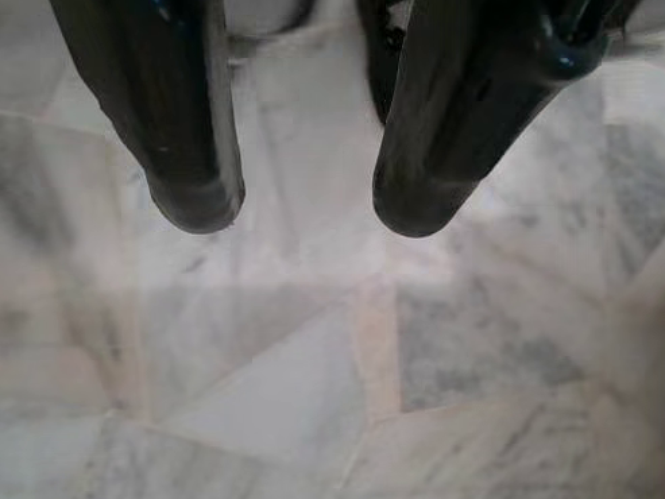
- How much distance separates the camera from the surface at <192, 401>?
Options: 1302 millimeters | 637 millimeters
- 637 millimeters
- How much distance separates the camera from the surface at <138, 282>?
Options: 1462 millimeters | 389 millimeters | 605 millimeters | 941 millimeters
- 605 millimeters
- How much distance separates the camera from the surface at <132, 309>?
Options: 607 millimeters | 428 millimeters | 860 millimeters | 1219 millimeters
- 607 millimeters
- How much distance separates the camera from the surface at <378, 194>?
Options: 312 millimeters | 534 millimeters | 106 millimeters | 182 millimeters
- 106 millimeters
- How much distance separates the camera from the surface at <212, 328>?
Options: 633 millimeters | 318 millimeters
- 633 millimeters
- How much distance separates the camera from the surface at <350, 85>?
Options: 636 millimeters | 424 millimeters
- 636 millimeters
